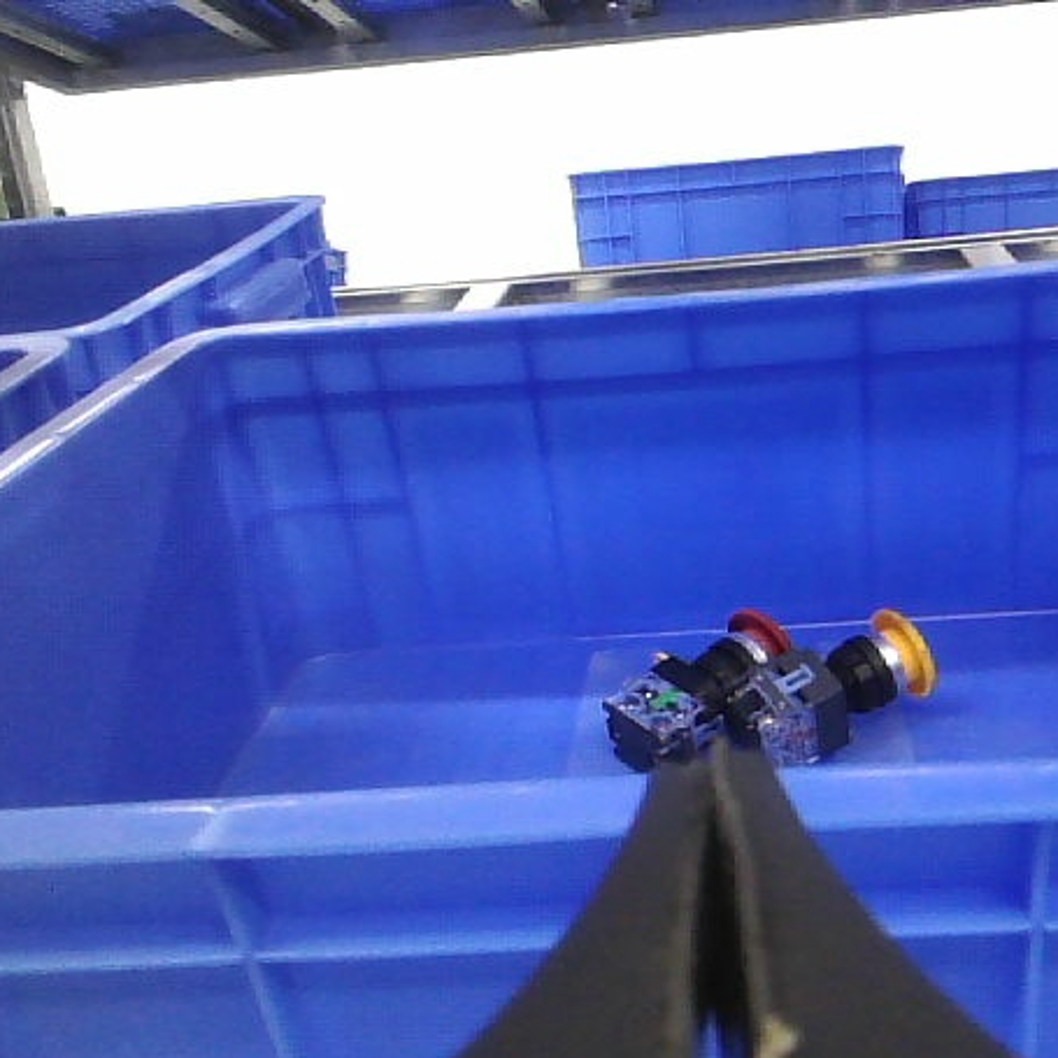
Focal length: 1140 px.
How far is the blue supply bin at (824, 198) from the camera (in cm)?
147.0
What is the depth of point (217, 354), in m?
0.478
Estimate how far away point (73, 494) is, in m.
0.382
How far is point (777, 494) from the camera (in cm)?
50.1
